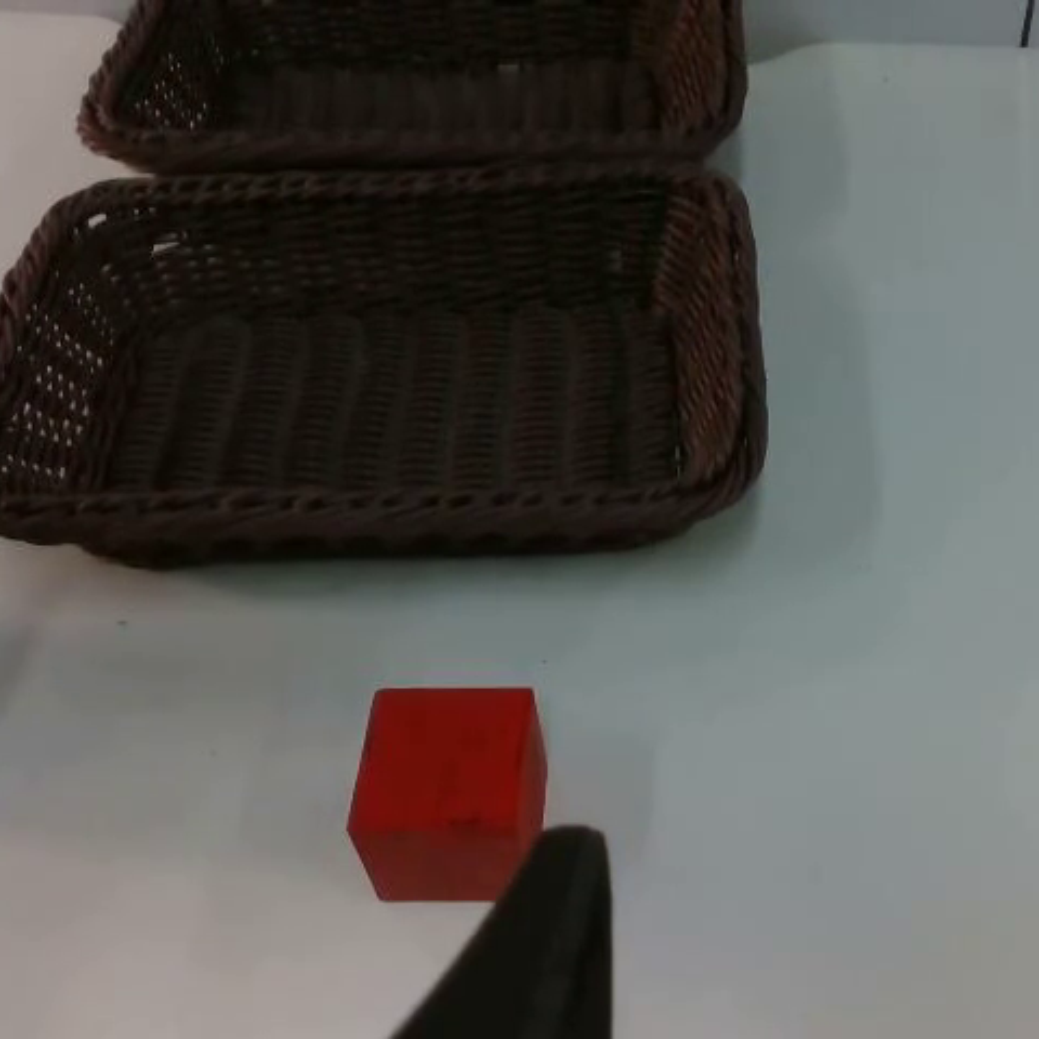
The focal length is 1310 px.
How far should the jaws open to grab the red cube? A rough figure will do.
0.06 m

